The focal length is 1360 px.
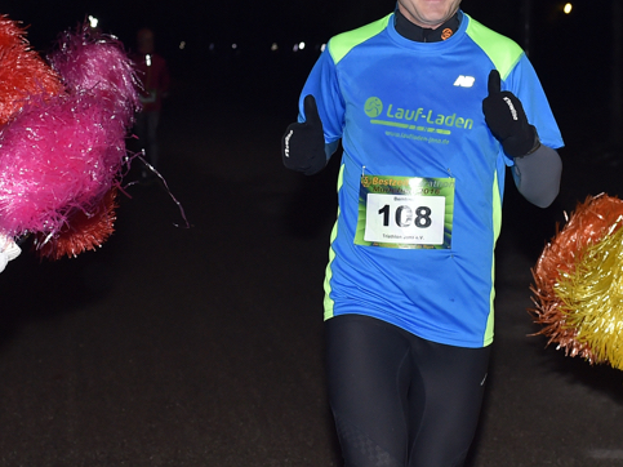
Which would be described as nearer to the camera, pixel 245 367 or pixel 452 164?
pixel 452 164

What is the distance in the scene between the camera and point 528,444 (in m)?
6.97

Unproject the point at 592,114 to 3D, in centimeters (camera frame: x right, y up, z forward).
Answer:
(644, 272, 3124)

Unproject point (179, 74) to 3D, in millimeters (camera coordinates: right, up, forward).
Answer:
(-6919, 8362, 72897)

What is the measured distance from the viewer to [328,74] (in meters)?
4.39

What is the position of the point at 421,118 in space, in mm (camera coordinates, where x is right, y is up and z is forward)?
(337, 352, 4195)

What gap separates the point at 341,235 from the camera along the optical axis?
432 cm

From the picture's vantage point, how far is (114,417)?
768 cm

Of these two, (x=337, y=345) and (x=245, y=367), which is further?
(x=245, y=367)

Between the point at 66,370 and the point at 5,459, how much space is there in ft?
6.50

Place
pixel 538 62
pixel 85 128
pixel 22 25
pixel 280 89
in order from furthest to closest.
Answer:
pixel 280 89 → pixel 538 62 → pixel 22 25 → pixel 85 128

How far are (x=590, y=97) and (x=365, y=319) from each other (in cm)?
3419

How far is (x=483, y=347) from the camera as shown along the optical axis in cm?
423

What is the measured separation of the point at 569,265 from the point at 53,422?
13.0 ft

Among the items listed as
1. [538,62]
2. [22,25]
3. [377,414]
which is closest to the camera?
[377,414]

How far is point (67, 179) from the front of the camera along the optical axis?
314 cm

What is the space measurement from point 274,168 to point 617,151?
19.1ft

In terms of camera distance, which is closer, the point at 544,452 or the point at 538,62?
the point at 544,452

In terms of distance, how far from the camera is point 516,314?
10.2 metres

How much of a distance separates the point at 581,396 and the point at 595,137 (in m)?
19.0

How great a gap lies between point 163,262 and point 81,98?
9.79m

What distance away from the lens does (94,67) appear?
3928mm

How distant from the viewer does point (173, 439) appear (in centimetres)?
721
